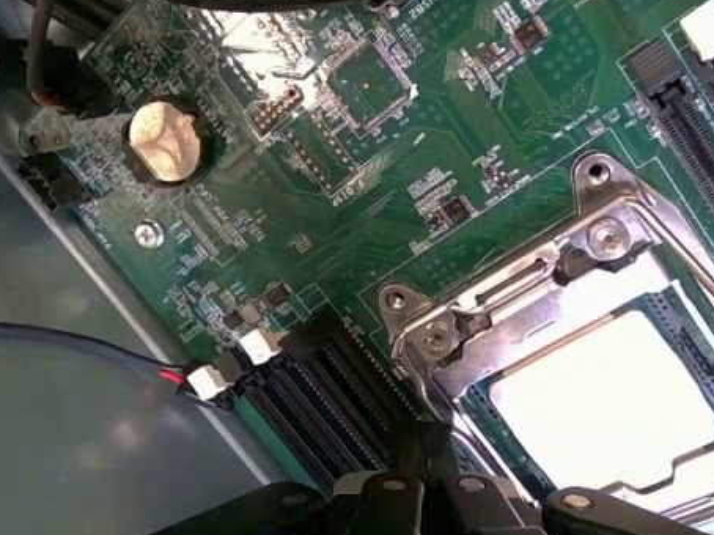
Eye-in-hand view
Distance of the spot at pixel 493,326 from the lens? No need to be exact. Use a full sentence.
From where the picture was taken, the spot at pixel 493,326 is about 15 cm away.
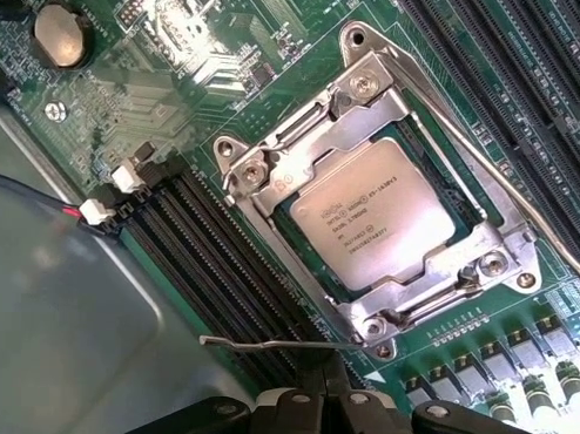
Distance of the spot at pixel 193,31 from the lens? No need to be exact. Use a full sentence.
From where the picture was taken, the spot at pixel 193,31 is about 15 cm away.
